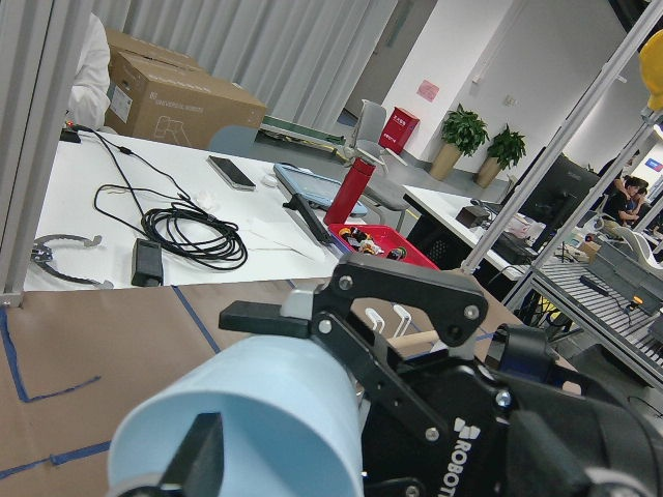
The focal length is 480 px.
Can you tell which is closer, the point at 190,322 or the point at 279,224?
the point at 190,322

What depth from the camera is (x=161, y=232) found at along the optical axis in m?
0.984

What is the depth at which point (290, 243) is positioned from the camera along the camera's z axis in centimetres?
122.4

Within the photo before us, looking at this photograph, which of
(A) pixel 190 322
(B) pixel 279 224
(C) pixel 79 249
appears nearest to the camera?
(A) pixel 190 322

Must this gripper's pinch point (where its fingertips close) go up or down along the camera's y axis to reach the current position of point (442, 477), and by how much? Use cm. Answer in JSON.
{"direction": "down", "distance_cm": 3.5}

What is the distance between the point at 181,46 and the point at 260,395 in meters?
3.917

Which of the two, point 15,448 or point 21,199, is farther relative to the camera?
point 21,199

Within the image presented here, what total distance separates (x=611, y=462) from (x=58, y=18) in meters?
0.500

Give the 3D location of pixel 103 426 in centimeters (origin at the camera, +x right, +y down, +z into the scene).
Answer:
(-24.3, 18.5, 50.4)

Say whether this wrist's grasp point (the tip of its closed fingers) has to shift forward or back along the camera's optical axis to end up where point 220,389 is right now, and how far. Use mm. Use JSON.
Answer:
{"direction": "back", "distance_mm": 21}

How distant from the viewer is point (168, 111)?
2.838 meters

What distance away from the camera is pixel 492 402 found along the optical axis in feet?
0.623

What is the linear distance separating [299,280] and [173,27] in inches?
125.42

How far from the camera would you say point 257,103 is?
3340 millimetres

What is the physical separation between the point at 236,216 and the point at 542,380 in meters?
1.032

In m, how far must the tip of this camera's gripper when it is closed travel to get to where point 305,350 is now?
0.040

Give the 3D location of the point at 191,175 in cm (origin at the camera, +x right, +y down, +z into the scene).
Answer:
(-37.9, -20.0, 127.6)

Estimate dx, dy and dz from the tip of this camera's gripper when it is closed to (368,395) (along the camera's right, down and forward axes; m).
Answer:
(0.001, 0.001, 0.035)

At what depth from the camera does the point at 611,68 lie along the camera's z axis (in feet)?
3.765

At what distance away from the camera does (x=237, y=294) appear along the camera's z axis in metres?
0.807

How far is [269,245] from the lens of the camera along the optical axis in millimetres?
1164

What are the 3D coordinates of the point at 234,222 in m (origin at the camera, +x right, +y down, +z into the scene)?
(-0.243, -0.070, 1.175)

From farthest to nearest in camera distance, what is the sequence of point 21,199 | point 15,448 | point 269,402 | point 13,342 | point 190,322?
point 190,322, point 13,342, point 21,199, point 15,448, point 269,402

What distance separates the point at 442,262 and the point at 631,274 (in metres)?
0.803

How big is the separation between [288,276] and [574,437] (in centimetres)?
92.9

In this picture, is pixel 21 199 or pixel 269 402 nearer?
pixel 269 402

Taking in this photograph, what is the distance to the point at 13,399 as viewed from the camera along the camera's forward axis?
482 millimetres
